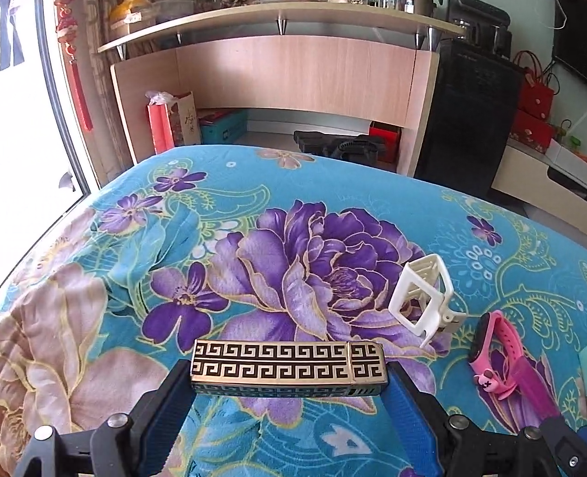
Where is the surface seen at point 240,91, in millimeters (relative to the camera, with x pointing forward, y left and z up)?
(1295, 259, 758)

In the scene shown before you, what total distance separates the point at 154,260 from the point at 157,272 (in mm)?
23

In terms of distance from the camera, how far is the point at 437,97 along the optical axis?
0.908 m

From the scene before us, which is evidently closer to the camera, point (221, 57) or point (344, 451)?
point (344, 451)

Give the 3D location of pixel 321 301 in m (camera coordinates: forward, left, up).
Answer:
(0.197, -0.020, -0.044)

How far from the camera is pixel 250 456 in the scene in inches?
4.54

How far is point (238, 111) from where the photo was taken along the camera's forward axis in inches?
57.69

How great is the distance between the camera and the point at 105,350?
0.506 feet

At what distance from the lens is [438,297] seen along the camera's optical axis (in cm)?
15.0

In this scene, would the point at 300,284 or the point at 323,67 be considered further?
the point at 323,67

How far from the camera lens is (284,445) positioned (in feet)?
0.396

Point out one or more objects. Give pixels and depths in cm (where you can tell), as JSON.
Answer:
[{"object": "watch", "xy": [494, 351], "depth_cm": 16.6}, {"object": "white plastic clip", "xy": [421, 300]}, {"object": "gold-and-black patterned bar", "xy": [287, 363], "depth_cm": 10.2}]

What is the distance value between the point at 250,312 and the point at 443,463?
6.20 inches

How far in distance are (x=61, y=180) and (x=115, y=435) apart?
1986 millimetres

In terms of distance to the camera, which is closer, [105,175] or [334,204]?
[334,204]

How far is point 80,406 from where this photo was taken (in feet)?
0.395

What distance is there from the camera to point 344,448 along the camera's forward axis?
0.120 meters

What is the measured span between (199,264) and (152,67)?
1.365 meters
